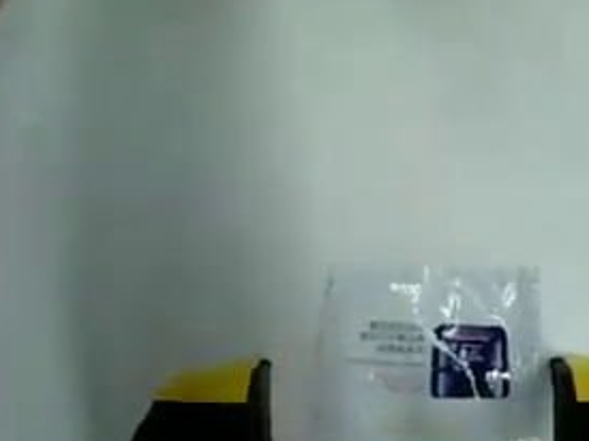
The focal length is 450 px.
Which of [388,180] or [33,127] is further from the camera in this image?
[33,127]

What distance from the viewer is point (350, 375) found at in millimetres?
128

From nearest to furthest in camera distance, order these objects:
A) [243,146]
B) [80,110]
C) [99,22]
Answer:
[243,146]
[80,110]
[99,22]

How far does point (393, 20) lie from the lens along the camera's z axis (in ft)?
0.548

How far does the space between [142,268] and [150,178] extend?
3.4 cm

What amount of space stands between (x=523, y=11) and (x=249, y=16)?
0.390 feet

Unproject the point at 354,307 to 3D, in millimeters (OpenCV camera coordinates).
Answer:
(17, 26, 135)

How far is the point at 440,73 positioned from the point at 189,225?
0.106 m

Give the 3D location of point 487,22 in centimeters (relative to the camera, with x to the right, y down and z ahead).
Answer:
(7.5, -7.9, 15.7)

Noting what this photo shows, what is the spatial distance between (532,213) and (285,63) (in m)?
0.108

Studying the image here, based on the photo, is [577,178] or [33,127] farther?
[33,127]

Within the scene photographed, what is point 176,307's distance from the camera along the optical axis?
5.87 inches

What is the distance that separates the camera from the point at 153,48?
19.4cm

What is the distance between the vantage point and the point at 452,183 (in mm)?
139

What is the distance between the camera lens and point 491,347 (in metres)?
0.120

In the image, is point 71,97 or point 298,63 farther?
point 71,97

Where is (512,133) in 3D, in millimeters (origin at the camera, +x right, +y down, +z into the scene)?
(74, -29, 139)

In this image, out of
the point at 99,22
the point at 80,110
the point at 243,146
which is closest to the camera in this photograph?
the point at 243,146

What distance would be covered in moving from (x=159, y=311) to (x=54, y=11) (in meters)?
0.201

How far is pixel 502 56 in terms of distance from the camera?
0.150m

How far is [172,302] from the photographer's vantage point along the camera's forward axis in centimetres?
15.0

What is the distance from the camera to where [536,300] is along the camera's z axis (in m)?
0.121

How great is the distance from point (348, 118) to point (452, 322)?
0.078 m
